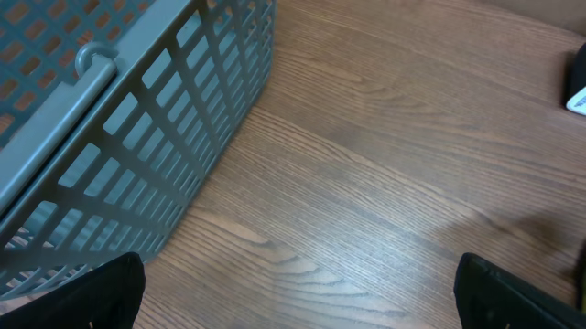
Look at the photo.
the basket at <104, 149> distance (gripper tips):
5.5 in
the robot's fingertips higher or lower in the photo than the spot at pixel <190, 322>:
higher
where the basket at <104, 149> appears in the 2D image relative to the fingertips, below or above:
above
